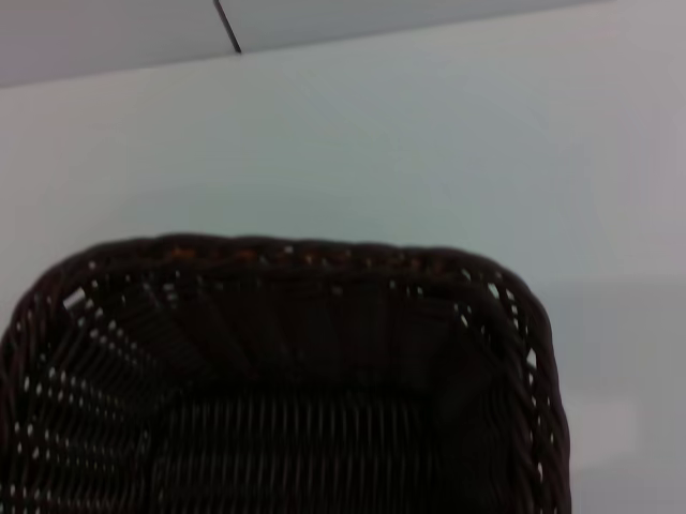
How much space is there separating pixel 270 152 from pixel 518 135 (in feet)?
0.46

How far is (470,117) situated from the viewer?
0.36 m

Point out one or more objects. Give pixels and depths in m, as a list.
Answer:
- table (429,140): 0.360 m

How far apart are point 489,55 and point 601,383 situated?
0.644ft

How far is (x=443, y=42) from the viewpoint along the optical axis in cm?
39.0

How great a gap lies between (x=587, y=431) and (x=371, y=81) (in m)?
0.22

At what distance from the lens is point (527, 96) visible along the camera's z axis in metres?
0.36

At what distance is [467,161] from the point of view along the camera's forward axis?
35.0cm

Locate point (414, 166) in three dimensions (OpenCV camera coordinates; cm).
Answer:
(3.5, -5.0, 35.5)

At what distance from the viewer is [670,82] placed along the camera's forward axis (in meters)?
0.35

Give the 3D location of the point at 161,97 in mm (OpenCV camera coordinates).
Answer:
(-119, -102, 412)

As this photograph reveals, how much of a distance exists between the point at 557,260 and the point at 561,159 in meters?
0.06

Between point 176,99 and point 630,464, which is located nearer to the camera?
point 630,464

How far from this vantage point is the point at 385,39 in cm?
40.7

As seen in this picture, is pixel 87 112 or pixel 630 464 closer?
pixel 630 464

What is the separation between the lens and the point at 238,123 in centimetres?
39.0

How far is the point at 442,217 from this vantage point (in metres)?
0.34
